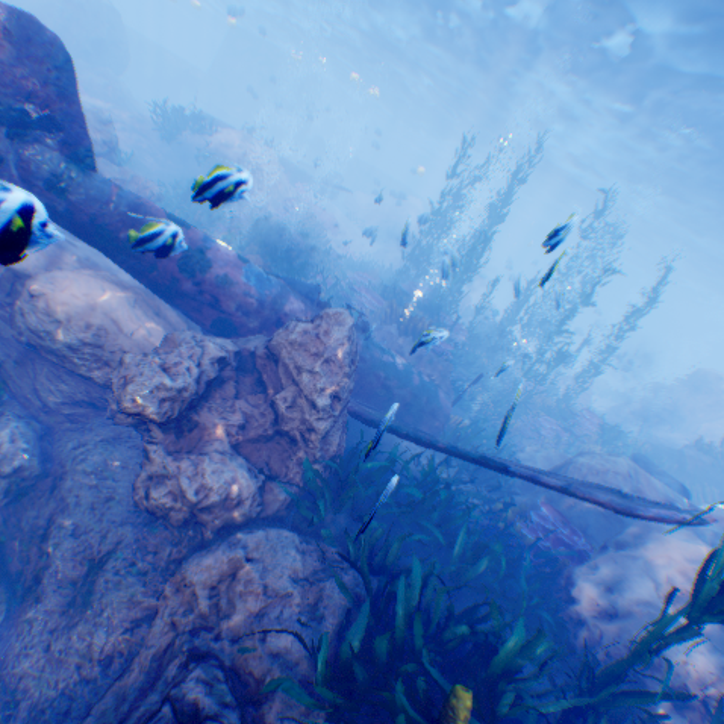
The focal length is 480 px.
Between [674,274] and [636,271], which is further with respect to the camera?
[636,271]

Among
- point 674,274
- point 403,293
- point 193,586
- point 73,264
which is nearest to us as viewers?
point 193,586

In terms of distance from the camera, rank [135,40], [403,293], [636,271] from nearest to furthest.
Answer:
[403,293], [135,40], [636,271]

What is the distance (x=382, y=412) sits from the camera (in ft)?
32.7

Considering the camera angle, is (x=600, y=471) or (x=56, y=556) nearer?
(x=56, y=556)

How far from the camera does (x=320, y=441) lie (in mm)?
6785

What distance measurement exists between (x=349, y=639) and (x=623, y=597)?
4.52m

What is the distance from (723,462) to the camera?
17.6 m

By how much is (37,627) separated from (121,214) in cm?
561

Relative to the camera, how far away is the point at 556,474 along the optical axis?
751 centimetres

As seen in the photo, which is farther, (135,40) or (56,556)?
(135,40)

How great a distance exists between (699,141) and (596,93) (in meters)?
4.90

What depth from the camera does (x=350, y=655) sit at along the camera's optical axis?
4332 mm

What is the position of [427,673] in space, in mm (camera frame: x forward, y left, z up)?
(4436, -610, -2950)

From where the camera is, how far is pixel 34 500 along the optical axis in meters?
6.94

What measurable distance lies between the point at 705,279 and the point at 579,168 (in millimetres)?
20273

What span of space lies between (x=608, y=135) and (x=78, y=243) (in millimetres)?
28276

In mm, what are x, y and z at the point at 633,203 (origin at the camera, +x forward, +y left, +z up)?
(37132, -19300, 11146)

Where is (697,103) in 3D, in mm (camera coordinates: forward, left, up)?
(20121, -12635, 9696)

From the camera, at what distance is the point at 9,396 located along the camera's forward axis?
8.61m

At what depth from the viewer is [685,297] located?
62349 millimetres

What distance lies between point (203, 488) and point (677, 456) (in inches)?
757

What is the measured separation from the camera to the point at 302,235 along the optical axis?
2282 cm
